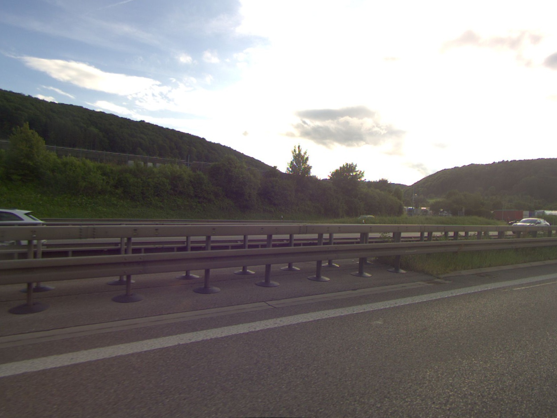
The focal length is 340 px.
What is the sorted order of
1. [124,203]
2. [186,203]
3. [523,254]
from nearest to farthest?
[523,254] < [124,203] < [186,203]

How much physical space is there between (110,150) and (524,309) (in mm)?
45003

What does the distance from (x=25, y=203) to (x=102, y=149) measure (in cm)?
1293

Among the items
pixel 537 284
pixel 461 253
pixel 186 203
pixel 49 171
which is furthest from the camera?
pixel 186 203

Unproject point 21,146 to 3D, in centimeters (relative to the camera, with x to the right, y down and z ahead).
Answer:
(-2380, -559, 3137)

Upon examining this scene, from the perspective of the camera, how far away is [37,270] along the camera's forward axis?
460cm

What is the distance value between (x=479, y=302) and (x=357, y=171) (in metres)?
56.4

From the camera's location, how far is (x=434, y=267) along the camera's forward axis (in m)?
8.99

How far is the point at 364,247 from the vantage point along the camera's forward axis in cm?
804

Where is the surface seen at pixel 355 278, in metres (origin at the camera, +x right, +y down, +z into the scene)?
(1.71, 1.48, 7.64)

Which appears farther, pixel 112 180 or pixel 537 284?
pixel 112 180

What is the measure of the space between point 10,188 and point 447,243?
1433 inches

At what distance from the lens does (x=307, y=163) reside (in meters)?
55.9

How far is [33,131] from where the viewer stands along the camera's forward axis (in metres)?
34.0

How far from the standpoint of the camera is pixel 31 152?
32.3 meters

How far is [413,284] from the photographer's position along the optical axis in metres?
7.37

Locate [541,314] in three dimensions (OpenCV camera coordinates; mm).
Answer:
(4098, 1574, 5415)

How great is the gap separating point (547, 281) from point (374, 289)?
453cm

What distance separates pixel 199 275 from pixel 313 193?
48.4 meters

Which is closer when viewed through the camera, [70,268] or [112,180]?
[70,268]

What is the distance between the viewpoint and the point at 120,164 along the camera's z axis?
41.0 meters

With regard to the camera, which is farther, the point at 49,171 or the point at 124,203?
the point at 124,203

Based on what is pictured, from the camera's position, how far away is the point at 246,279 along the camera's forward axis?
7102 mm
